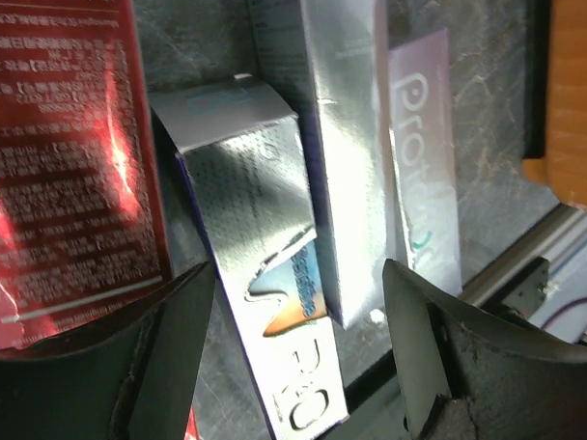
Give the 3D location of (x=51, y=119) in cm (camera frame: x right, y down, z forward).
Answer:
(-6.6, -2.7, 10.4)

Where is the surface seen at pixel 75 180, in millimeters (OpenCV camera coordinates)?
(-64, -11, 111)

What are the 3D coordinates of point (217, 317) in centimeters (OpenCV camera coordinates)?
(-4.1, 5.3, 20.4)

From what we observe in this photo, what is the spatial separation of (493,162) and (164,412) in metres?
0.287

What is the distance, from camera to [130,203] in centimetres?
12.2

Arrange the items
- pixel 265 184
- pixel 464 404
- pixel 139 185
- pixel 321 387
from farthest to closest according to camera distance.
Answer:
pixel 321 387 > pixel 265 184 > pixel 139 185 > pixel 464 404

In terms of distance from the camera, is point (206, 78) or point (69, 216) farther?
point (206, 78)

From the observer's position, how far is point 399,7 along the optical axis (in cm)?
19.8

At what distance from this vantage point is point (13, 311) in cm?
11.4

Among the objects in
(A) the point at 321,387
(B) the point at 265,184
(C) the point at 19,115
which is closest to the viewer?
(C) the point at 19,115

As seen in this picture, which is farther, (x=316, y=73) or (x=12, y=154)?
(x=316, y=73)

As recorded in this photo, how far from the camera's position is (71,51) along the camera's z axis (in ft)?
0.333

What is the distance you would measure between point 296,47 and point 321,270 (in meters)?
0.099

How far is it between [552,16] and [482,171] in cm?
10.6

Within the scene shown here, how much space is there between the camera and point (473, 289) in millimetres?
339

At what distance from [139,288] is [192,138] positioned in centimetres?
5.5

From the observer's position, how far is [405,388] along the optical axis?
0.116 m

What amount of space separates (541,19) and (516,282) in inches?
9.21

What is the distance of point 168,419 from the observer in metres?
0.099

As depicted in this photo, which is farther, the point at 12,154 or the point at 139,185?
the point at 139,185

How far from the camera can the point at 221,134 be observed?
0.132 metres

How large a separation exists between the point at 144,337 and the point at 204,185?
6.1 cm

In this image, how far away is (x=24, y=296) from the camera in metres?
0.114
